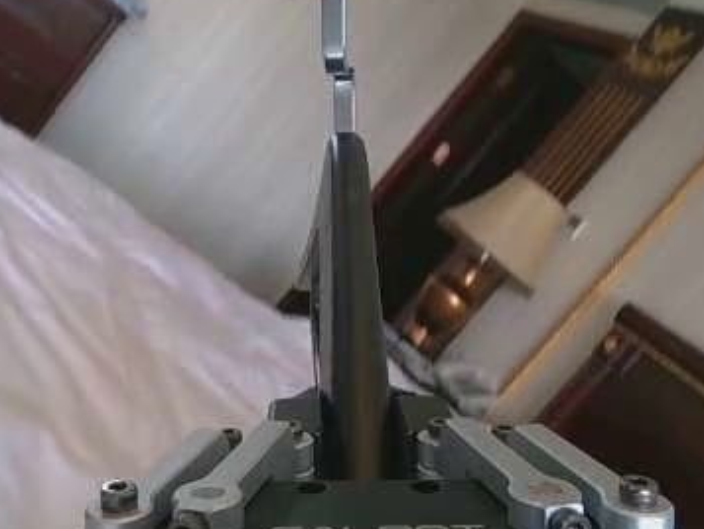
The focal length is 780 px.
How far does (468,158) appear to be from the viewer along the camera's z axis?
4.027 meters

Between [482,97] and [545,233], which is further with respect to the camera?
[482,97]

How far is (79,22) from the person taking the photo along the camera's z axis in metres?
2.746

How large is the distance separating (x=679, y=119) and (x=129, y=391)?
254.9cm

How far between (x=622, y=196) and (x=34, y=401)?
2.530 metres

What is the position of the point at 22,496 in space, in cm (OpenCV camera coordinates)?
(-25.7, 18.1, 59.7)

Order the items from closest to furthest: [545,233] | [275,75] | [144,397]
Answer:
1. [144,397]
2. [545,233]
3. [275,75]

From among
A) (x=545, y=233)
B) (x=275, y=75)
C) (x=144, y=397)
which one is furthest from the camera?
(x=275, y=75)

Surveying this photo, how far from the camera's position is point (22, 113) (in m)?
2.804

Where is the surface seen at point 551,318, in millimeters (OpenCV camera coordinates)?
(702, 191, 2804)

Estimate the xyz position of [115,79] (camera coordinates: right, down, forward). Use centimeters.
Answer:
(-104.5, -81.3, 334.8)

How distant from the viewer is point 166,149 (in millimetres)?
3570

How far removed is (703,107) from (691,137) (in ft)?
0.425

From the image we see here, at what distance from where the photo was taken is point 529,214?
2738mm

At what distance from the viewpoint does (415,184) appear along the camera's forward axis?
13.104 ft

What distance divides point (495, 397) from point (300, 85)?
182.5 centimetres

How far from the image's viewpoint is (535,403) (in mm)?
2667

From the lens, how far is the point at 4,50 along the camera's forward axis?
2688mm

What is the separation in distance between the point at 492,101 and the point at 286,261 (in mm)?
1329

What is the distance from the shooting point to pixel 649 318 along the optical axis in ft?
8.032

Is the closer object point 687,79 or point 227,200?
point 687,79

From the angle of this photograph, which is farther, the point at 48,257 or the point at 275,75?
the point at 275,75

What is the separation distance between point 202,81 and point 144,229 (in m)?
2.127
